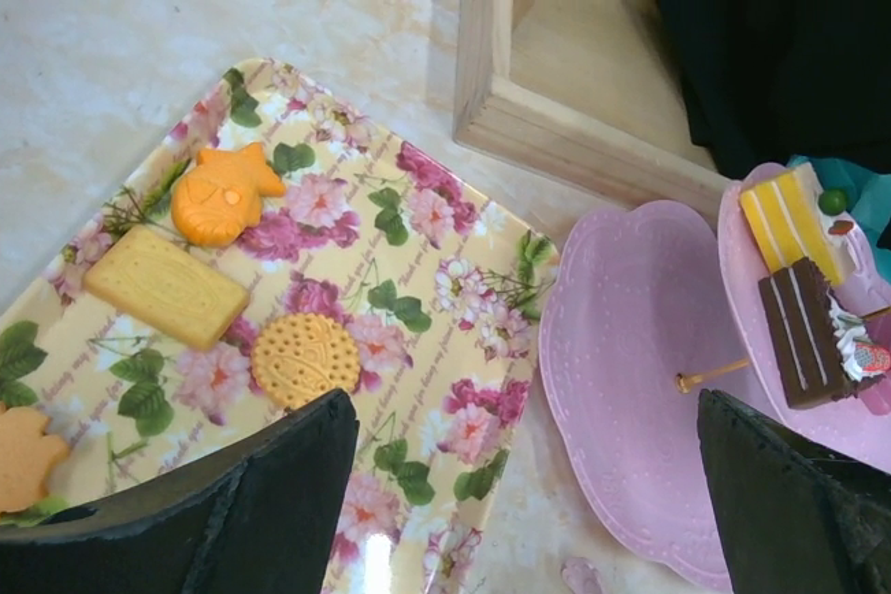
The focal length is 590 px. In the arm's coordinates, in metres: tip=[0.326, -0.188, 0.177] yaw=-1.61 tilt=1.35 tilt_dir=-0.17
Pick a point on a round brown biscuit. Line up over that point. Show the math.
Round brown biscuit: pixel (304, 356)
Going straight down, the gripper lands at: (353, 498)
Error right in the image ~ -0.034 m
Error up in the image ~ 0.058 m
Image right, in the arm's axes = (cos(yaw), sin(yaw)) = (cos(-1.61), sin(-1.61)) = (-0.039, -0.999)
Image up, in the arm's axes = (-sin(yaw), cos(yaw)) = (0.999, -0.039)
Move = error right * image right + error up * image up = -0.034 * (-0.039, -0.999) + 0.058 * (0.999, -0.039) = (0.059, 0.032) m
Target = tip + move = (0.326, -0.188) + (0.059, 0.032) = (0.385, -0.156) m
Length of the move = sqrt(0.059**2 + 0.032**2) = 0.067 m
Already lined up (within 0.02 m)? 0.067 >= 0.02, so no
